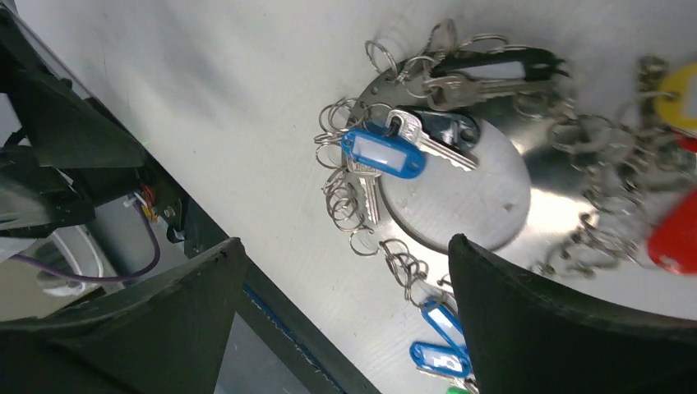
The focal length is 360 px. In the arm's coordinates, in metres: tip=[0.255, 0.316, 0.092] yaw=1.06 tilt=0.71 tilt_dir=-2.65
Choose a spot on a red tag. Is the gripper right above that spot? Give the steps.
Red tag: at (674, 237)
Spot straight below the gripper: (422, 179)
Error right in the picture ≈ 0.110 m
Error up in the picture ≈ 0.007 m, ignoring height (the point only appears below the landing spot because of the viewpoint)
Picture right, in the arm's axes = (cos(yaw), sin(yaw)) = (cos(1.06), sin(1.06)) = (0.489, 0.872)
Picture up, in the arm's axes = (-sin(yaw), cos(yaw)) = (-0.872, 0.489)
Move = error right × picture right + error up × picture up = 0.110 × (0.489, 0.872) + 0.007 × (-0.872, 0.489) = (0.048, 0.099) m
Target = tip + move = (0.255, 0.316) + (0.048, 0.099) = (0.303, 0.415) m
Distance to move = √(0.048² + 0.099²) = 0.110 m
Lined up (within 0.02 m)? 0.110 ≥ 0.02, so no
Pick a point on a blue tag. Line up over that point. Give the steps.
Blue tag: at (385, 153)
Spot straight below the gripper: (422, 179)
Error right in the picture ≈ -0.020 m
Error up in the picture ≈ 0.013 m
Picture right, in the arm's axes = (cos(yaw), sin(yaw)) = (cos(1.06), sin(1.06)) = (0.489, 0.872)
Picture up, in the arm's axes = (-sin(yaw), cos(yaw)) = (-0.872, 0.489)
Move = error right × picture right + error up × picture up = -0.020 × (0.489, 0.872) + 0.013 × (-0.872, 0.489) = (-0.021, -0.011) m
Target = tip + move = (0.255, 0.316) + (-0.021, -0.011) = (0.234, 0.305) m
Distance to move = √((-0.021)² + (-0.011)²) = 0.024 m
Already lined up (within 0.02 m)? 0.024 ≥ 0.02, so no
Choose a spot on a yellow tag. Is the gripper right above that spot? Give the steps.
Yellow tag: at (676, 108)
Spot straight below the gripper: (422, 179)
Error right in the picture ≈ 0.093 m
Error up in the picture ≈ 0.055 m
Picture right, in the arm's axes = (cos(yaw), sin(yaw)) = (cos(1.06), sin(1.06)) = (0.489, 0.872)
Picture up, in the arm's axes = (-sin(yaw), cos(yaw)) = (-0.872, 0.489)
Move = error right × picture right + error up × picture up = 0.093 × (0.489, 0.872) + 0.055 × (-0.872, 0.489) = (-0.002, 0.108) m
Target = tip + move = (0.255, 0.316) + (-0.002, 0.108) = (0.253, 0.424) m
Distance to move = √((-0.002)² + 0.108²) = 0.108 m
Lined up (within 0.02 m)? 0.108 ≥ 0.02, so no
